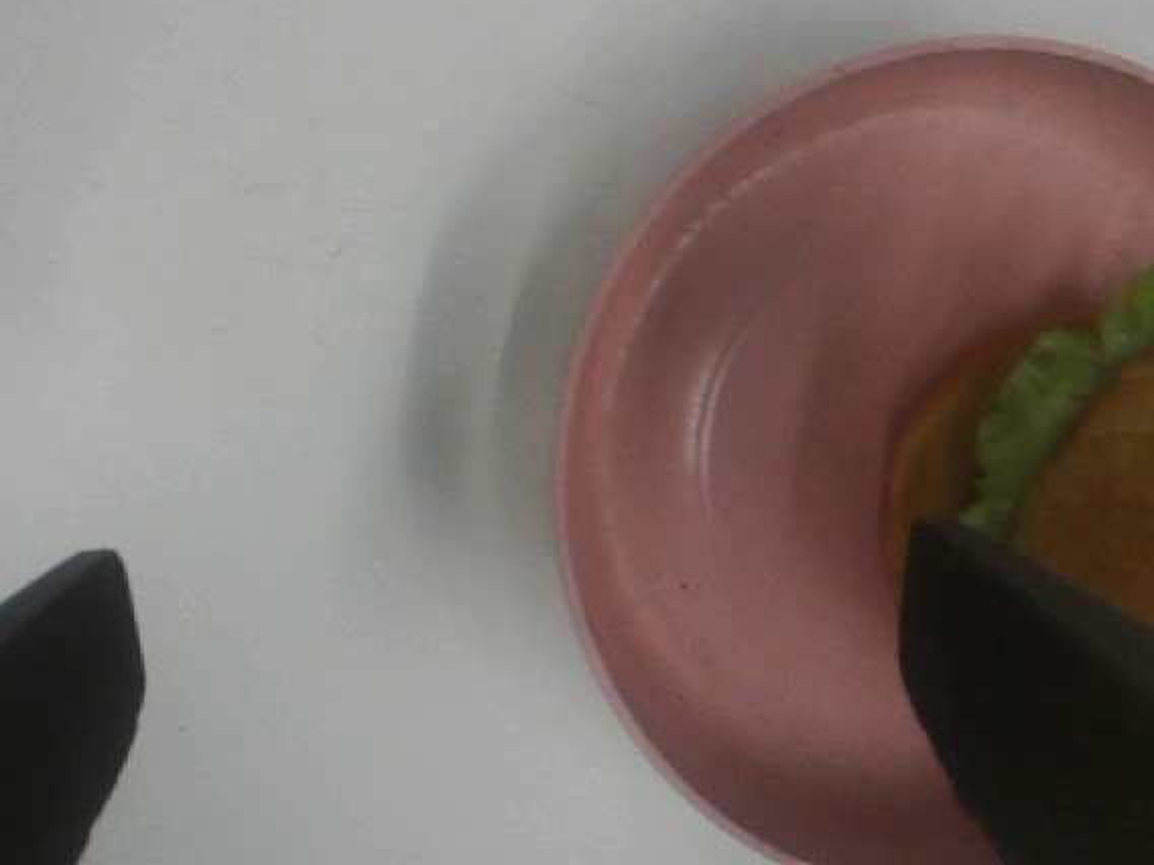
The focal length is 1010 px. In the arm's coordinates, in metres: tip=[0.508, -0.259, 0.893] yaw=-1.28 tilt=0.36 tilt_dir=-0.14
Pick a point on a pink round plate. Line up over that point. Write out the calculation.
Pink round plate: pixel (931, 195)
Spot straight below the gripper: (409, 447)
Offset right in the picture ≈ 0.125 m
Offset up in the picture ≈ 0.063 m
Picture right, in the arm's axes = (cos(yaw), sin(yaw)) = (cos(-1.28), sin(-1.28)) = (0.287, -0.958)
Picture up, in the arm's axes = (-sin(yaw), cos(yaw)) = (0.958, 0.287)
Move = offset right × picture right + offset up × picture up = 0.125 × (0.287, -0.958) + 0.063 × (0.958, 0.287) = (0.096, -0.102) m
Goal = tip + move = (0.508, -0.259) + (0.096, -0.102) = (0.604, -0.361) m
Distance to move = √(0.096² + (-0.102)²) = 0.140 m
Lined up to begin with (within 0.02 m)? 0.140 ≥ 0.02, so no
